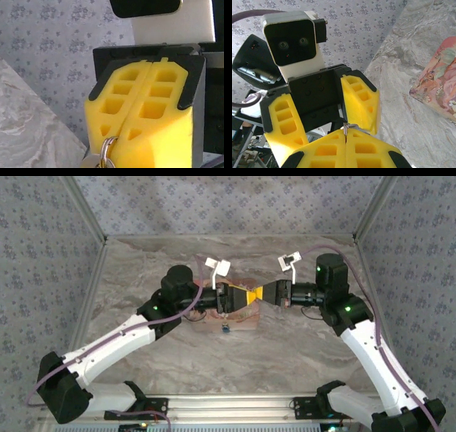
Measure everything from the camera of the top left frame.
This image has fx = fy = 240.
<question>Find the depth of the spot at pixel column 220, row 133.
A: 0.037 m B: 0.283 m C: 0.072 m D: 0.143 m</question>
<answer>D: 0.143 m</answer>
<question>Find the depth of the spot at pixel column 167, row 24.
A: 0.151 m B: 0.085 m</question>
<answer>A: 0.151 m</answer>
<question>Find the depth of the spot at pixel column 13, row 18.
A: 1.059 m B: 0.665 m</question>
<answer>B: 0.665 m</answer>
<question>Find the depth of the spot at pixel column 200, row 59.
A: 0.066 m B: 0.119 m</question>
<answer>B: 0.119 m</answer>
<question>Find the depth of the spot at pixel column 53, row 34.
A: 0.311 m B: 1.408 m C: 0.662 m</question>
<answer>C: 0.662 m</answer>
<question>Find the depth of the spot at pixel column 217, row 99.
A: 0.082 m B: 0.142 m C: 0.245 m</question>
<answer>B: 0.142 m</answer>
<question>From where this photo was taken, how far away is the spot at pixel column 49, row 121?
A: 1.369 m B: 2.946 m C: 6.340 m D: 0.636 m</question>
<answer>D: 0.636 m</answer>
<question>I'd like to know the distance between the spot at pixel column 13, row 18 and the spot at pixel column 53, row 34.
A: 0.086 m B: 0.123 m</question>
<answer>B: 0.123 m</answer>
